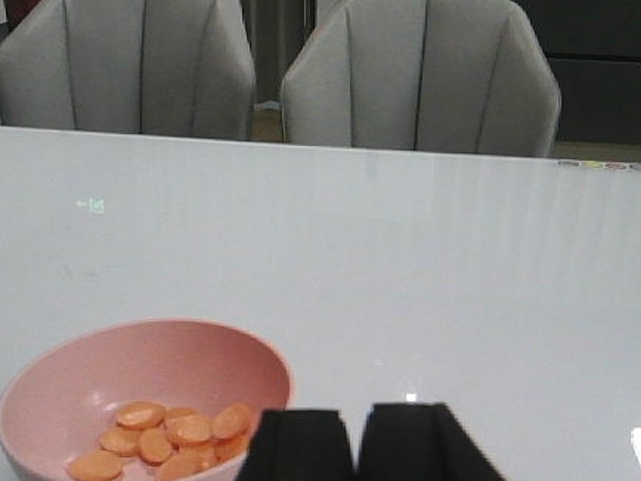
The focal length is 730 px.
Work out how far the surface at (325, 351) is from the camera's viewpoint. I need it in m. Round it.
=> 0.49
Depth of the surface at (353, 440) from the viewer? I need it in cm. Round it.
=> 40
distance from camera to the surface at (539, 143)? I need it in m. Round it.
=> 1.20
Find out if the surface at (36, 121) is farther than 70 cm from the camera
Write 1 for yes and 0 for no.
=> 1
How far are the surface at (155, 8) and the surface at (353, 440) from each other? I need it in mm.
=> 1181
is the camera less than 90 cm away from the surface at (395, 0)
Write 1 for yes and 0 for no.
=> 0
